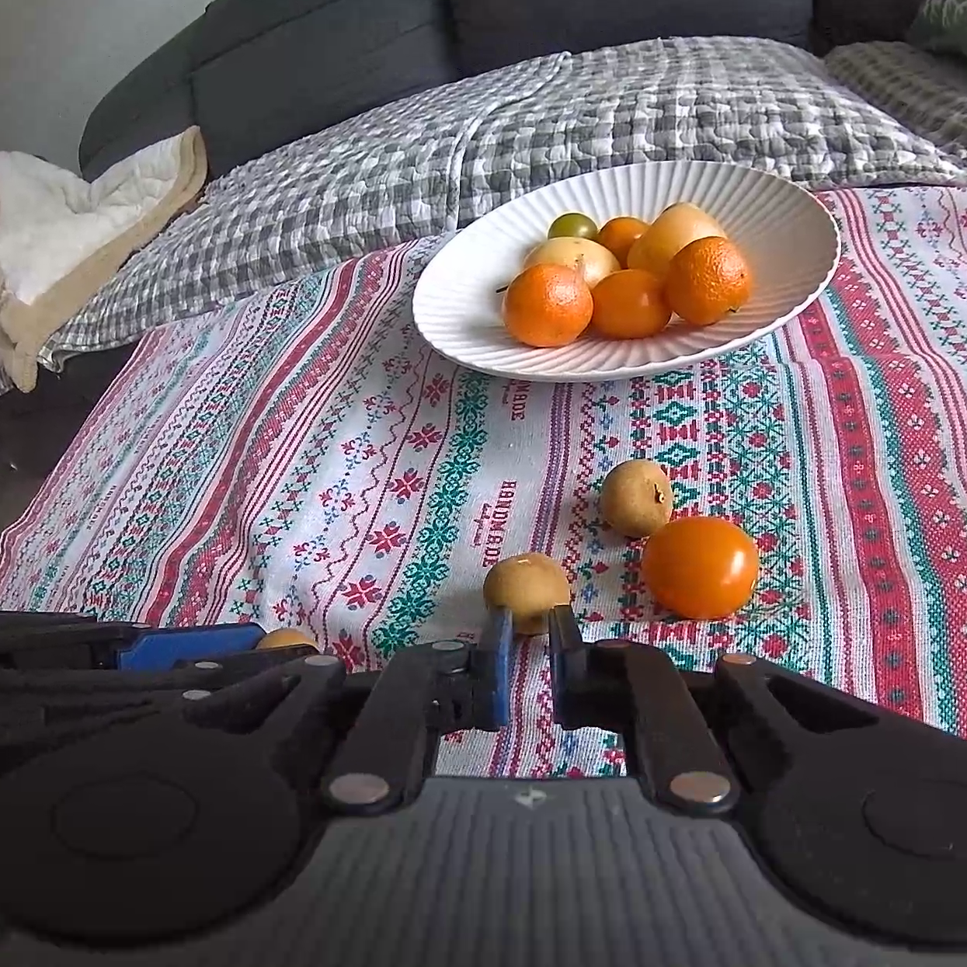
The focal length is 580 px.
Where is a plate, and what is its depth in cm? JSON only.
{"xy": [785, 232], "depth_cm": 24.3}
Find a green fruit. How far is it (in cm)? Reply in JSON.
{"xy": [573, 225], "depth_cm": 28.7}
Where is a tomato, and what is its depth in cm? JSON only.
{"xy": [698, 565], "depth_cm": 15.8}
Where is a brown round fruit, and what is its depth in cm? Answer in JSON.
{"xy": [638, 502], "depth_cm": 18.4}
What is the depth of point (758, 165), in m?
0.309
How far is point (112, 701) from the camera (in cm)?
8.6
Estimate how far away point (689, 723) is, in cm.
7.1
